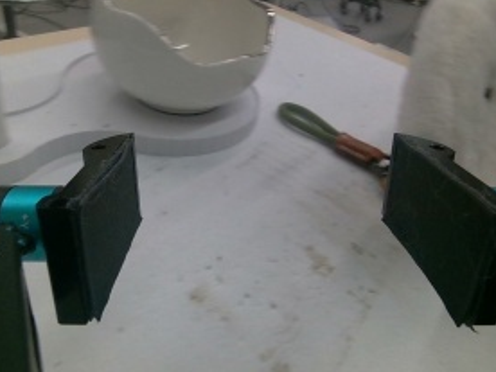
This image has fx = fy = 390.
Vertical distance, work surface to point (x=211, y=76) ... 6.2 cm
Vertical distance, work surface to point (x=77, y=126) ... 1.5 cm
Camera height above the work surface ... 16.5 cm
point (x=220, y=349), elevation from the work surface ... 0.0 cm
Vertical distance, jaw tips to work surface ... 9.9 cm
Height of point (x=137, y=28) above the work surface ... 8.5 cm
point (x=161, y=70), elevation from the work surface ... 6.2 cm
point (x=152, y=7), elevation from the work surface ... 7.6 cm
